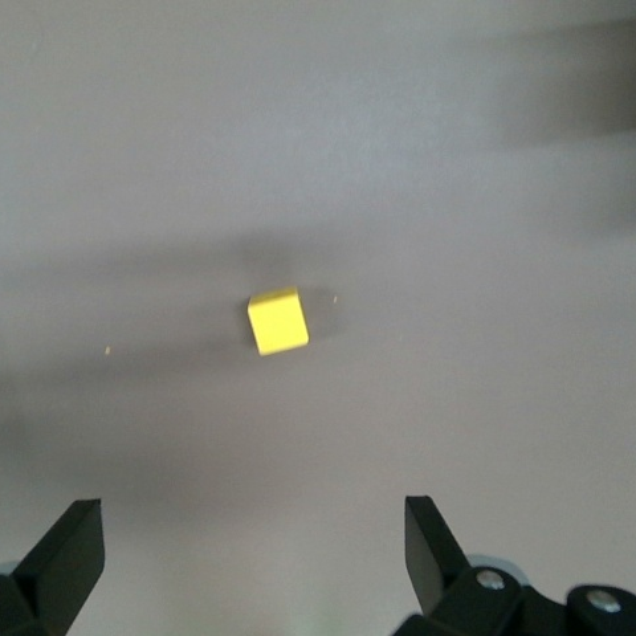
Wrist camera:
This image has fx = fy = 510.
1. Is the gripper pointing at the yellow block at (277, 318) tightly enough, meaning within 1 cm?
no
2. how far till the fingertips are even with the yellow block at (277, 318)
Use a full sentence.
To be level with the yellow block at (277, 318), the gripper must still advance 33.0 cm.
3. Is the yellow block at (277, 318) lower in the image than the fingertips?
No.
